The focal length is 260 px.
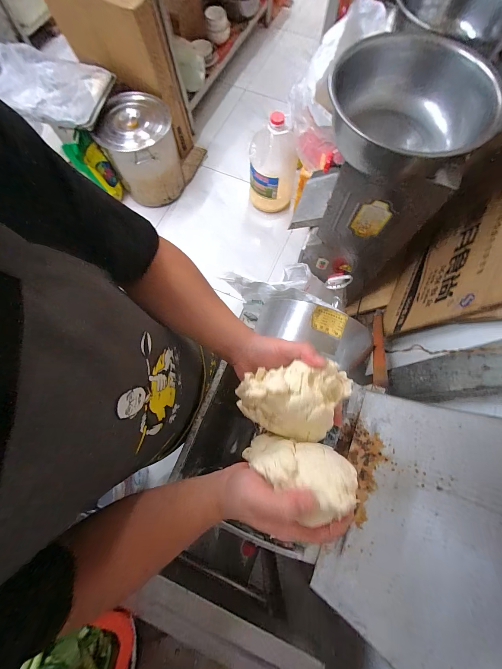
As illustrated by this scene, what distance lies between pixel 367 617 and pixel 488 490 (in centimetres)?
30.0

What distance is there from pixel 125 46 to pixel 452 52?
1354mm

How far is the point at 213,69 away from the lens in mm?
1661

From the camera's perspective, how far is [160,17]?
3.855 feet

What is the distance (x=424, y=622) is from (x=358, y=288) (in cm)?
110.5

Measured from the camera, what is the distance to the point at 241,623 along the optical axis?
41.7 cm

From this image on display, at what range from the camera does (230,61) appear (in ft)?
5.632

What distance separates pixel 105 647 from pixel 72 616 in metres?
0.354

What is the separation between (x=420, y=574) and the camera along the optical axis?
0.415 metres

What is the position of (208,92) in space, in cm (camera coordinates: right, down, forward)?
(-28.2, -160.6, 171.2)

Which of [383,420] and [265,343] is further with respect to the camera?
[383,420]

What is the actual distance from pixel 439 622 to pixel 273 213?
1.766m

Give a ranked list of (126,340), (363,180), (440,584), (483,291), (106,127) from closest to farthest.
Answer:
1. (126,340)
2. (440,584)
3. (483,291)
4. (363,180)
5. (106,127)

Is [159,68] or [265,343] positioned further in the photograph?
[159,68]

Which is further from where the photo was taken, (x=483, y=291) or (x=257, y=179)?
(x=257, y=179)

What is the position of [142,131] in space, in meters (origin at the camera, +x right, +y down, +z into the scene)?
(-0.550, -1.029, 1.307)

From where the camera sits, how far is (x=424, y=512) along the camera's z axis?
1.468 ft

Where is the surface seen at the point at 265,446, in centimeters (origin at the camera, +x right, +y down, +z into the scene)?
(1.8, 14.0, 32.0)

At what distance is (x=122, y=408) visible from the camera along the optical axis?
0.870ft

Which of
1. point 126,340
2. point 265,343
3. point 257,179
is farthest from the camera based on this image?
point 257,179

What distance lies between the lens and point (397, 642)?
0.403 metres

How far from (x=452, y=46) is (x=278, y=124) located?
0.795m

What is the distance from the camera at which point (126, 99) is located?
1.280m
